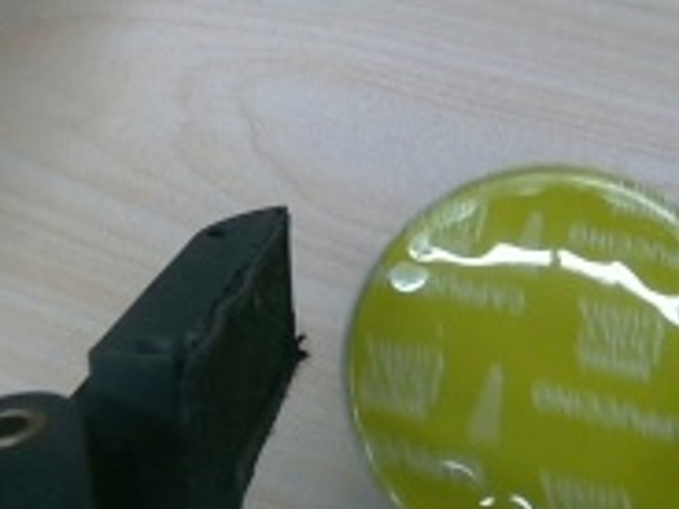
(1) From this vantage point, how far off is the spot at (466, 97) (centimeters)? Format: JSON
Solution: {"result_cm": 15.5}
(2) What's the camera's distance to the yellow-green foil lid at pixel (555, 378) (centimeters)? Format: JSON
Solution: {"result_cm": 9.5}
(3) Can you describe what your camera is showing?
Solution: A round, shiny yellow-green object printed with pale cappuccino lettering sits on a light wood-grain surface, beside a black gripper finger.
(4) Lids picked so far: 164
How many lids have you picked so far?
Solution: I have picked 164 lids so far.
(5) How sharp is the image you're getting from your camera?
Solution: Soft and slightly blurry
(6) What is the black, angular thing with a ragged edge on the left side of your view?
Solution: Probably a gripper finger
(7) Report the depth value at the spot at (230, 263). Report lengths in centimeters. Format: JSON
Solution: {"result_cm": 8.8}
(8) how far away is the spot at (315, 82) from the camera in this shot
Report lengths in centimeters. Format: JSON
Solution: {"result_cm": 16.3}
